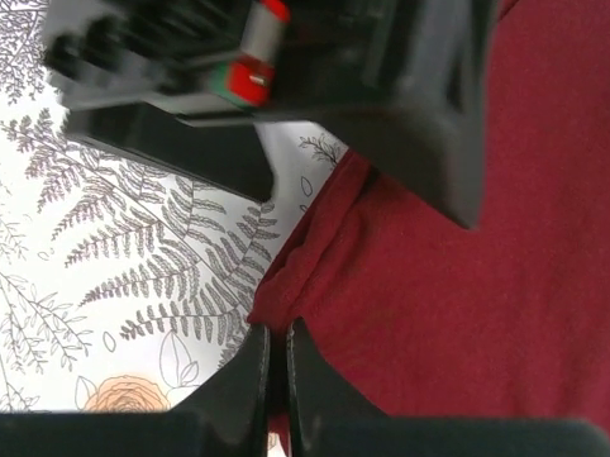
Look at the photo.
Of the surface at (301, 358) and the surface at (87, 167), the more remote from the camera is the surface at (87, 167).
Of the surface at (133, 180) and the surface at (319, 61), the more remote from the camera is the surface at (133, 180).
The surface at (61, 138) is at a depth of 20.5 cm.
